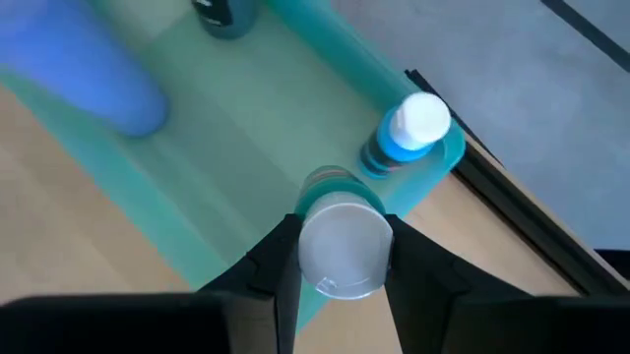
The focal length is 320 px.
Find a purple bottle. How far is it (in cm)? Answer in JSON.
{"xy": [62, 50], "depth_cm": 14.6}
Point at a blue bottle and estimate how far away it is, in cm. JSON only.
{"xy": [414, 126], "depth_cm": 15.7}
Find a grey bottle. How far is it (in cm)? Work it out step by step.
Location: (228, 16)
Edge pixels: (200, 19), (254, 19)
Apparent size = 254 - 200 = 54 px
Actual size ≈ 4.4 cm
Distance = focal length × actual size / apparent size = 320 × 4.4 / 54 = 26.1 cm
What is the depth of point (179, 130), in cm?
26.0
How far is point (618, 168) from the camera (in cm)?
118.7
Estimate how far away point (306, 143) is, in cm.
26.4
